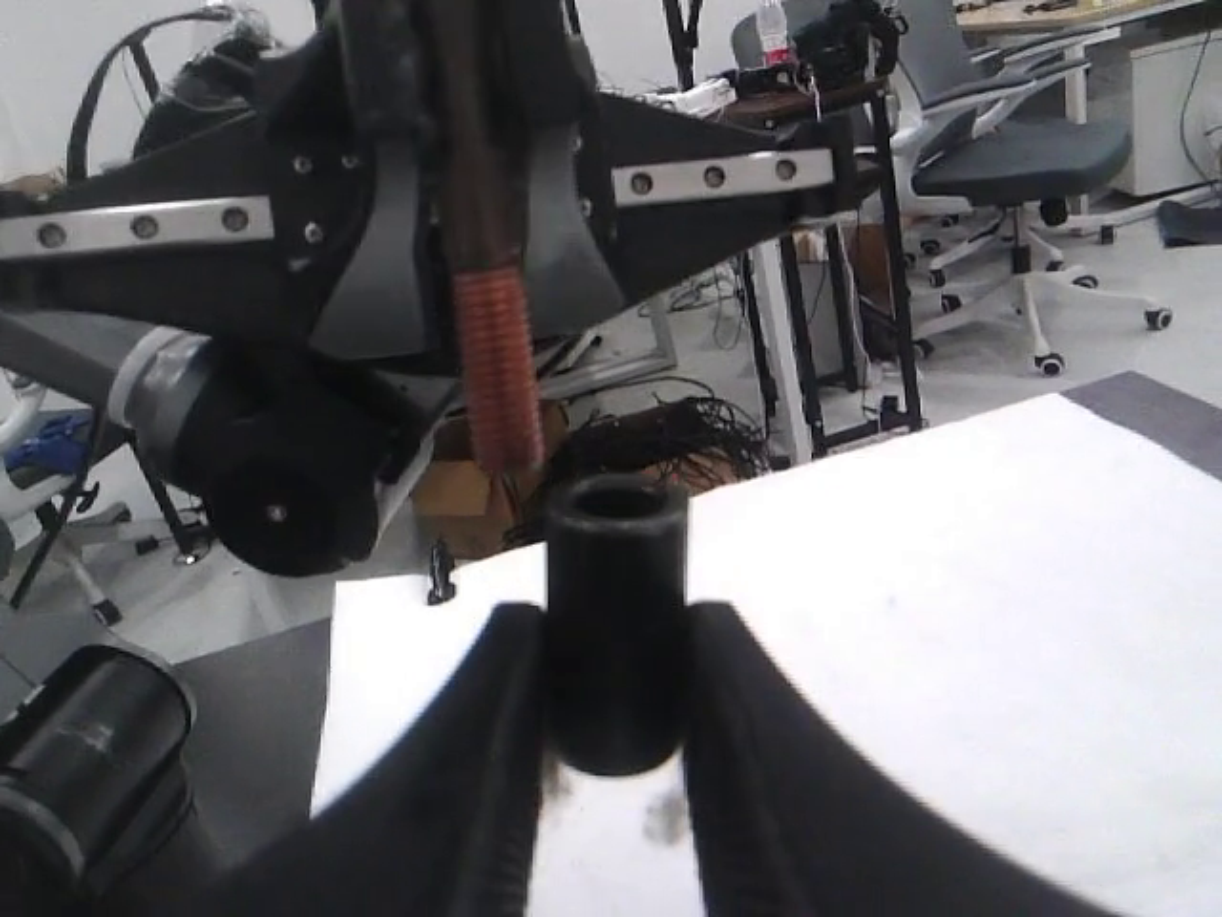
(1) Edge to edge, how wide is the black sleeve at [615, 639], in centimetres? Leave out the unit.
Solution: 1.7
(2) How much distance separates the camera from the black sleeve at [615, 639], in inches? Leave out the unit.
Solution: 4.4
